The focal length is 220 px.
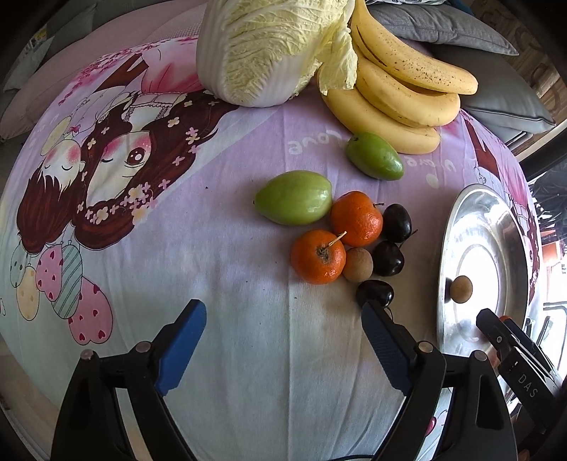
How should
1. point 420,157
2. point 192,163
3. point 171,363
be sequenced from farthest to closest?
1. point 420,157
2. point 192,163
3. point 171,363

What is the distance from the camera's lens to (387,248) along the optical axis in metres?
0.154

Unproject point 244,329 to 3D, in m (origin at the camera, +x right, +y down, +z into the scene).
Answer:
(-0.027, 0.060, 0.143)

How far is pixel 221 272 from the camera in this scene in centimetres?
15.0

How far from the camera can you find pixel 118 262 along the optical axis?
142mm

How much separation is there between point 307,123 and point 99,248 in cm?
22.4

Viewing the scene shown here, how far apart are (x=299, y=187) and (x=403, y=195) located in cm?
11.3

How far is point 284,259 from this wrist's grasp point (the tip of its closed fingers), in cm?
3.6

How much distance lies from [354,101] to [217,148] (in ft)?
0.432

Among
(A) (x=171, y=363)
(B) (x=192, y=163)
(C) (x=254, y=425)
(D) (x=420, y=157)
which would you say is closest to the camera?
(A) (x=171, y=363)

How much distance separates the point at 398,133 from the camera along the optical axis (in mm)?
174

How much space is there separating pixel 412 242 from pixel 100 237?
0.281 meters

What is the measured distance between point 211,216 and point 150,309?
0.087 metres

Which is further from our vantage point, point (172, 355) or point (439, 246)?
point (439, 246)

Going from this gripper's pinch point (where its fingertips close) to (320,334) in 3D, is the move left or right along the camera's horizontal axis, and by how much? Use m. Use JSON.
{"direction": "right", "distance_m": 0.028}

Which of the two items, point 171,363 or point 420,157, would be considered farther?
point 420,157

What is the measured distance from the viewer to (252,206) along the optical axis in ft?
0.535

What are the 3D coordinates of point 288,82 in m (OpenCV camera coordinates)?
(0.005, -0.130, 0.139)

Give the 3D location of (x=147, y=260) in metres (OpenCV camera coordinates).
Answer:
(-0.105, 0.013, 0.146)

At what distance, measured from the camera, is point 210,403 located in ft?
0.414

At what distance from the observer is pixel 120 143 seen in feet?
0.533

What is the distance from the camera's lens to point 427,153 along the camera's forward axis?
201 millimetres

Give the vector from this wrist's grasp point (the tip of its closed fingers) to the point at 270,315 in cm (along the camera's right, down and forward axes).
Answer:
(-0.8, 1.5, 1.7)

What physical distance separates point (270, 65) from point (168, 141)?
11.6 cm

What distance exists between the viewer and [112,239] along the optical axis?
14.5 cm

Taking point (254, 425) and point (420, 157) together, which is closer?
point (254, 425)

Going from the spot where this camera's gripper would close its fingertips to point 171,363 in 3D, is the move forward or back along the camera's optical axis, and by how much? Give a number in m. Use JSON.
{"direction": "back", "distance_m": 0.063}
